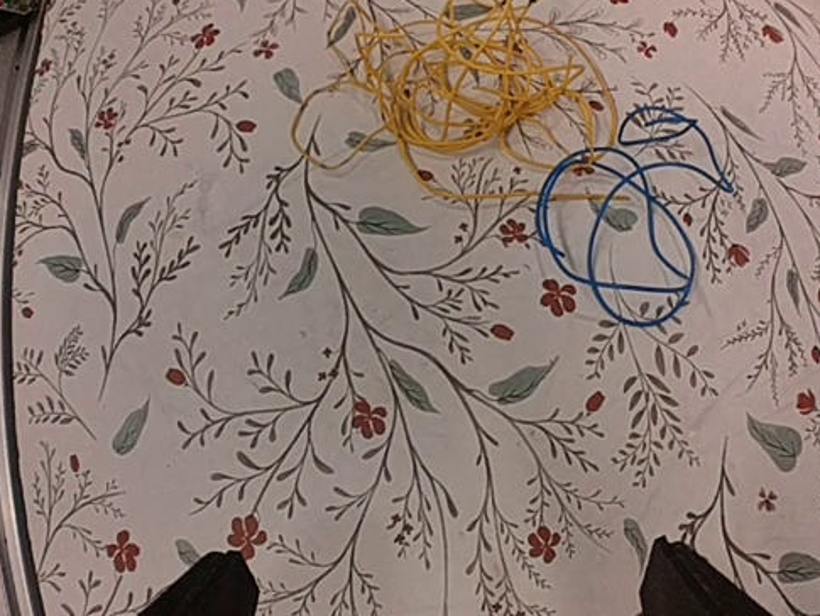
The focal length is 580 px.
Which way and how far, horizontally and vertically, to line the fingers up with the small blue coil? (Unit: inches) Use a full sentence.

The sideways and vertical offset from the gripper's axis to the small blue coil is 4.3 inches to the right and 1.9 inches up.

